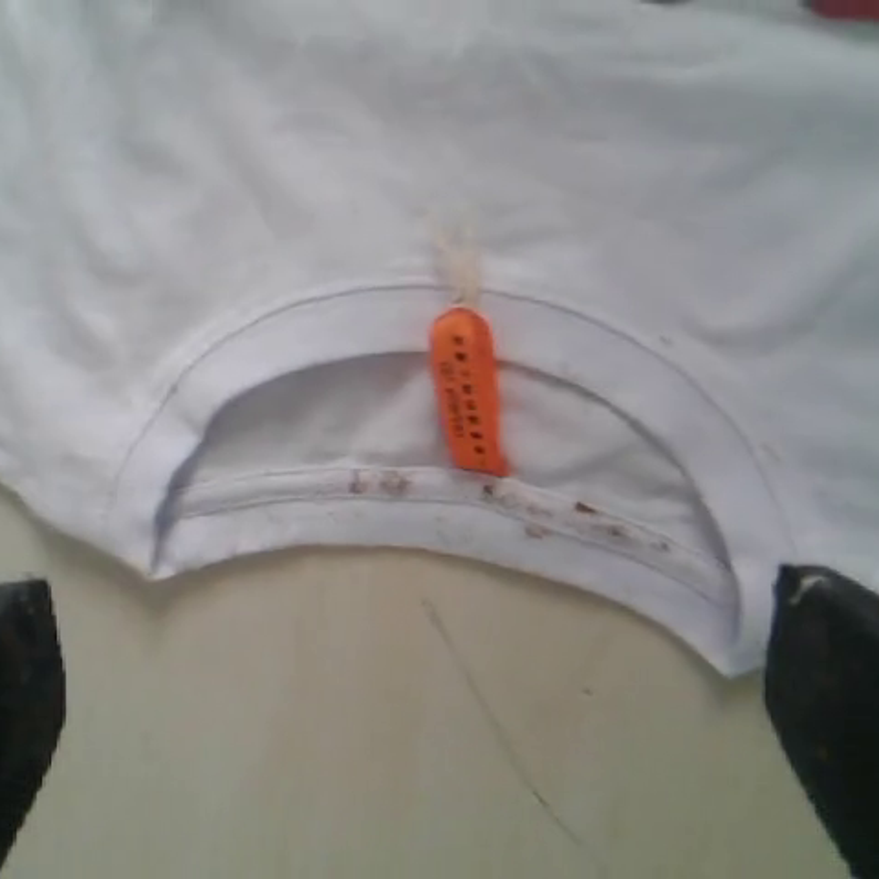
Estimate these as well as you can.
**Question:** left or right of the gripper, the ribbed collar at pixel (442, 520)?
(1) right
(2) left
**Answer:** (1)

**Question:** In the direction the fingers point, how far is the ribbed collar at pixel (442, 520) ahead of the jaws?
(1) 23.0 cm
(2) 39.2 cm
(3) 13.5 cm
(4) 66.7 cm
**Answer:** (3)

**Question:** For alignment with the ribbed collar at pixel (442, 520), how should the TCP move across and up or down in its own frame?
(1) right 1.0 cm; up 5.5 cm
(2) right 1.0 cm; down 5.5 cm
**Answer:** (2)

